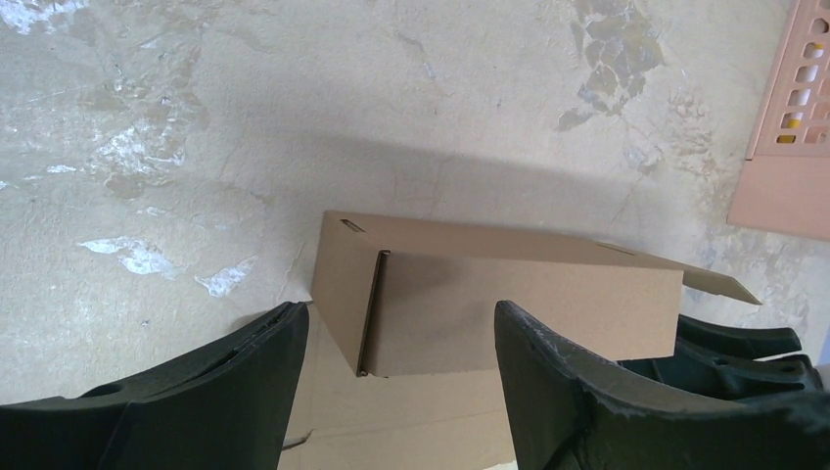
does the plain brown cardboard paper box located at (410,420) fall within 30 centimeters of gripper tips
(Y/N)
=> Y
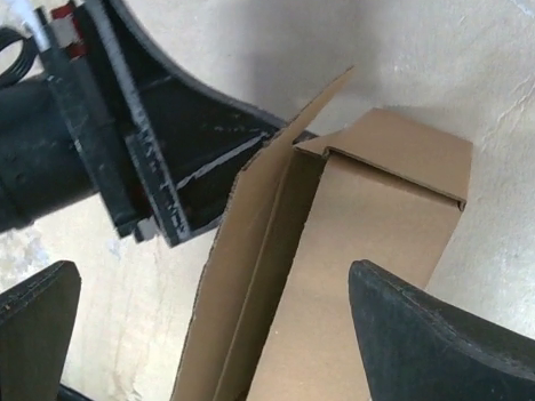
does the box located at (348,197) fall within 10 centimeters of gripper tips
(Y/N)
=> Y
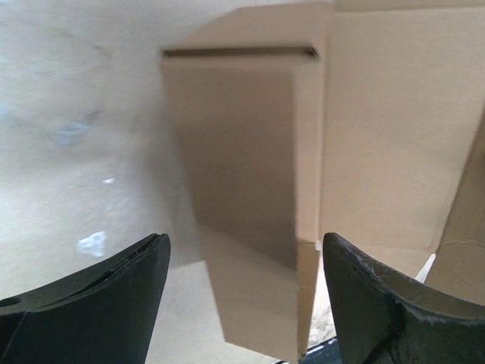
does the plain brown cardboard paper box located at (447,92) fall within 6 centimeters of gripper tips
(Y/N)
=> N
